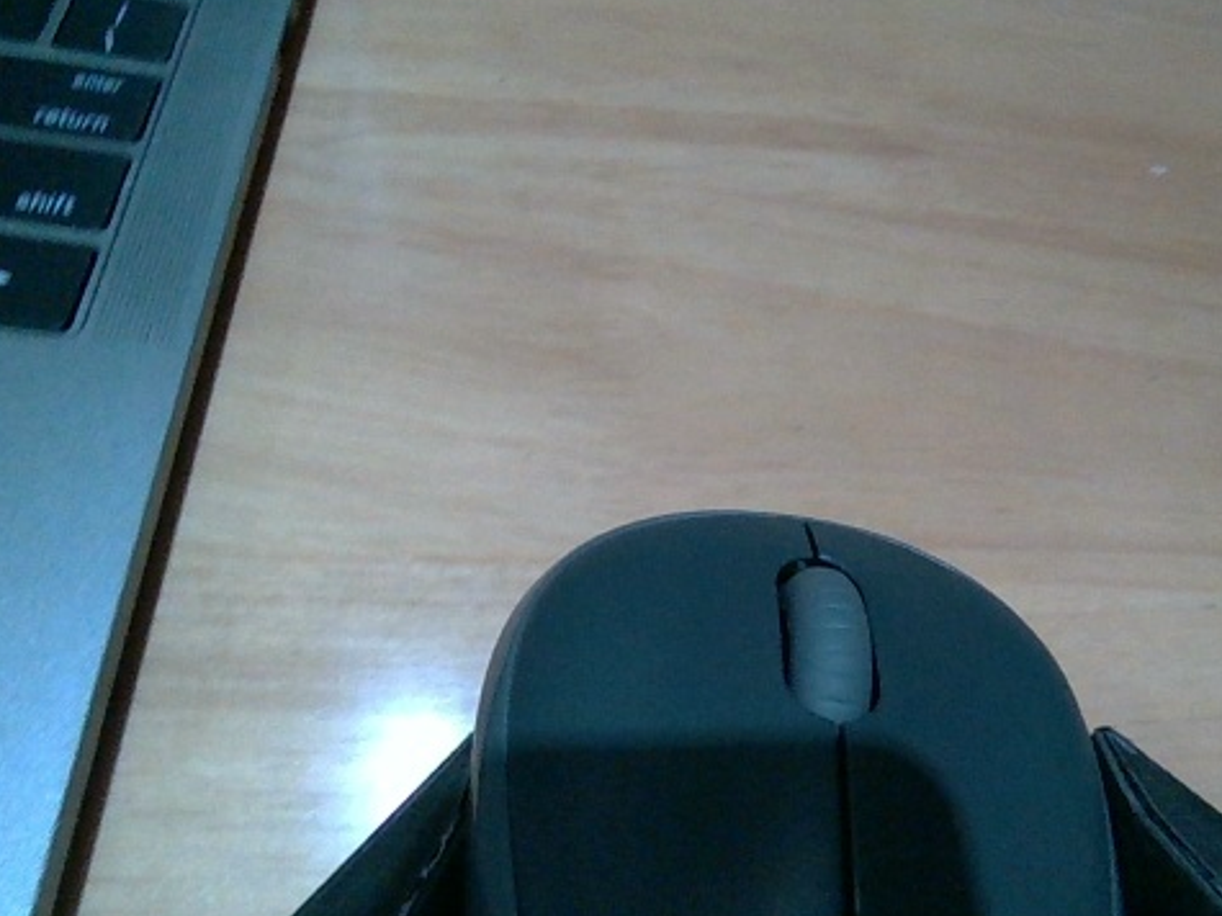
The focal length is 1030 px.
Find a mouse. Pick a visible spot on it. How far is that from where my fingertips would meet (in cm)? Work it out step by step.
Where the fingertips would meet: at (778, 777), depth ≈ 10.0 cm
Mouse: at (791, 896), depth ≈ 7.7 cm
Forward = object depth − fingertip depth = 7.7 − 10.0 = -2.3 cm
Right of the fingertips ≈ -0.1 cm
Down from the fingertips ≈ 0.4 cm
Distance = √(forward² + right² + down²) = √((-2.3)² + (-0.1)² + 0.4²) = 2.3 cm
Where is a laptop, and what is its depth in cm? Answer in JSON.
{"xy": [75, 70], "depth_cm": 15.4}
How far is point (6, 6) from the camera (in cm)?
15.8
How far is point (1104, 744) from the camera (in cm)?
9.8
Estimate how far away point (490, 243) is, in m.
0.167
